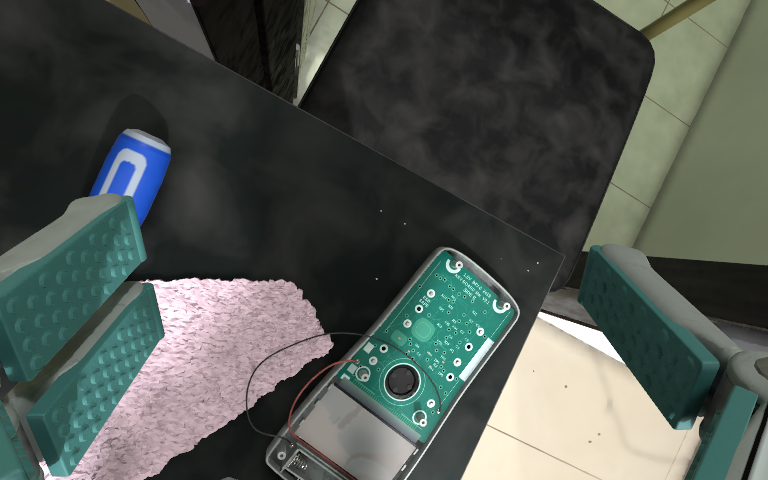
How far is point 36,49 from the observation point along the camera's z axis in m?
0.252

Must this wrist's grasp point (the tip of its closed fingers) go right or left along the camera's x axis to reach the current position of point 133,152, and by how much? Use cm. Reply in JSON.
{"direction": "left", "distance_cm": 12.3}

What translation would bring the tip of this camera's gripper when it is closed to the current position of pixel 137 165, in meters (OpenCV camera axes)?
(-0.121, -0.047, 0.108)

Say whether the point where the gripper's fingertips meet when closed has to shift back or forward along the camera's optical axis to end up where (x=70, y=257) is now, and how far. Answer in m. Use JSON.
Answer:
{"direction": "back", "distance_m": 0.037}

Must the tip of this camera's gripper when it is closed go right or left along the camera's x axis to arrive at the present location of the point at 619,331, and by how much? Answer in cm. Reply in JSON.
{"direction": "right", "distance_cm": 6.2}

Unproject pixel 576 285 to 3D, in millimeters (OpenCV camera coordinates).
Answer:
(387, 91, 951)

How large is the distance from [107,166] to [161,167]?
0.99 inches

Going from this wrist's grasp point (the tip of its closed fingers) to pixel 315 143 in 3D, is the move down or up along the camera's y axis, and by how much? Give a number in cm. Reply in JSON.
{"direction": "up", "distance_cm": 6.6}

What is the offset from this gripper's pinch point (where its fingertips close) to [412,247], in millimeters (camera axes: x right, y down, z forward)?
(22, -4, 164)

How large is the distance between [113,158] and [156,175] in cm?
2.1

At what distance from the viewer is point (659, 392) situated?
0.099 metres

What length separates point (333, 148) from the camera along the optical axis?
0.285 m

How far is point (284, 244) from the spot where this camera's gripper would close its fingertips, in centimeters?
15.8

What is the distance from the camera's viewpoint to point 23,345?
84 millimetres

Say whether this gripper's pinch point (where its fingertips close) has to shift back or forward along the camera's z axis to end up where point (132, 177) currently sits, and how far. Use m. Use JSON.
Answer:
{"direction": "forward", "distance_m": 0.108}

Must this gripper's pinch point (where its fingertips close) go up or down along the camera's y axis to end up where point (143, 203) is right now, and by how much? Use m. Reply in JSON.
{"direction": "up", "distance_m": 0.028}

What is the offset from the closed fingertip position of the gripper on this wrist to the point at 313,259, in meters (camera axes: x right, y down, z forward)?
(-0.038, 0.003, 0.152)

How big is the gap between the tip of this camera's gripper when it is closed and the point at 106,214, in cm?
6.6

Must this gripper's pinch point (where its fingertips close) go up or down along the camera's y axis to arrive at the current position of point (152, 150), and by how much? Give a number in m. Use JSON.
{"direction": "up", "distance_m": 0.055}

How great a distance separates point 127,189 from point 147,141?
1.04 inches
